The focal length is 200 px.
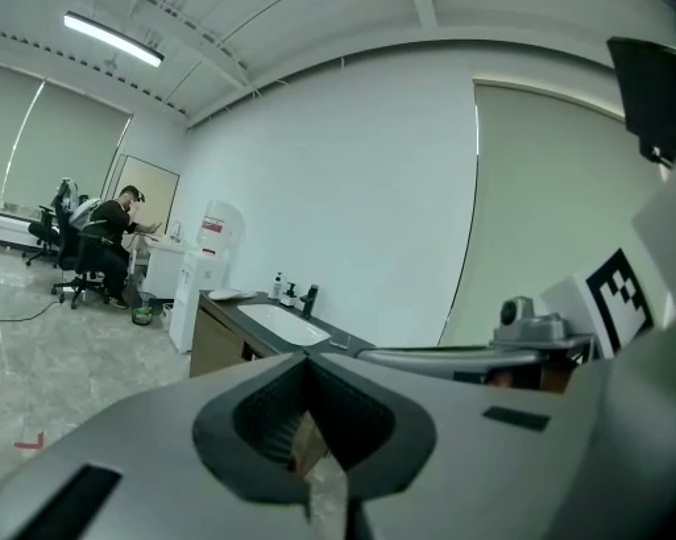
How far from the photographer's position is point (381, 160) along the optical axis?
105.0 centimetres

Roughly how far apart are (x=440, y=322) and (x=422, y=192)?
0.626 metres

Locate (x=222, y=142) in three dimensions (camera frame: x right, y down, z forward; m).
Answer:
(-1.403, -1.590, 1.923)

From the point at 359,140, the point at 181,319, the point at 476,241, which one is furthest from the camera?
the point at 181,319

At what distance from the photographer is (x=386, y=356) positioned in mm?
153

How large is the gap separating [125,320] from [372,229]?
2.333 m

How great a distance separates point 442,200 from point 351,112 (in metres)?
0.890

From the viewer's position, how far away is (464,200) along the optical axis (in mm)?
864

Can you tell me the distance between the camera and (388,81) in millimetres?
1053

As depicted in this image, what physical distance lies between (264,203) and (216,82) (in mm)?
2188

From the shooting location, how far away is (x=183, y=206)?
2.203 meters

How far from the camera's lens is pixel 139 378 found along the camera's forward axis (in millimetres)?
850

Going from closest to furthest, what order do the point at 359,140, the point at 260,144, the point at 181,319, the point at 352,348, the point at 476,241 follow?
the point at 352,348, the point at 476,241, the point at 359,140, the point at 181,319, the point at 260,144

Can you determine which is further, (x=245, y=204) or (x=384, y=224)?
(x=245, y=204)

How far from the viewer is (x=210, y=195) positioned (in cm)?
186.1

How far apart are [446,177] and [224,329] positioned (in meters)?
1.284

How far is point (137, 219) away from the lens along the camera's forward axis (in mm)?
2075

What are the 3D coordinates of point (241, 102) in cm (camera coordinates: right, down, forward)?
(-117.7, -218.8, 187.3)

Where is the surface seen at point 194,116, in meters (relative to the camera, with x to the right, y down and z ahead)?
(-2.419, -2.689, 2.326)

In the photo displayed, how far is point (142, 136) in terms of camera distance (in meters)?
1.919

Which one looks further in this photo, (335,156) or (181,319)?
(181,319)

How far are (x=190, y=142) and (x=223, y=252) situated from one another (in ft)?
9.202
